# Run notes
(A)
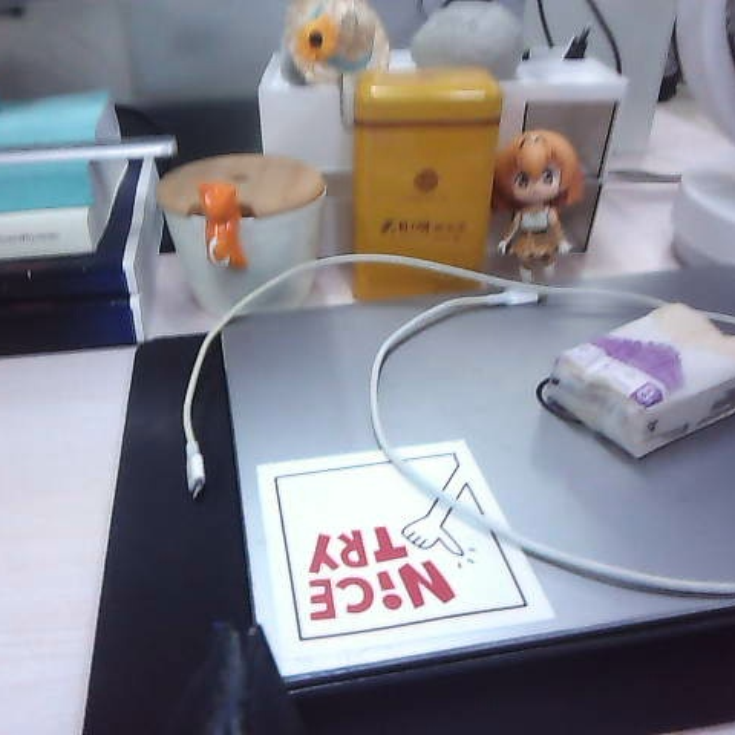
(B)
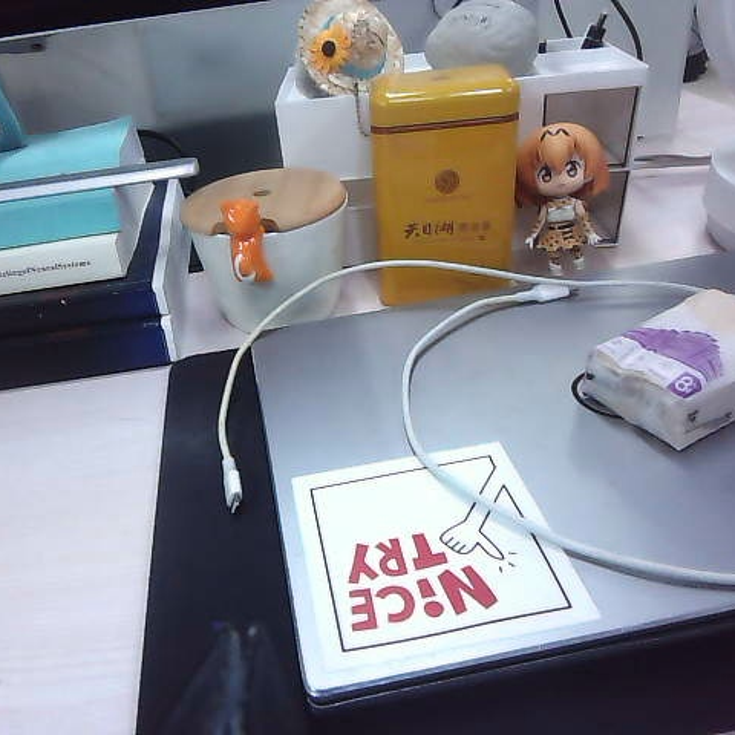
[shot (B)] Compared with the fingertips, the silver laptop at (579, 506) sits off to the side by 10.7 centimeters to the right.
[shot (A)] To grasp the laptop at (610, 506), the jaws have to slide right.
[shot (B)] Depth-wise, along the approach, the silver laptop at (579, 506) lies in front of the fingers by 13.7 centimeters.
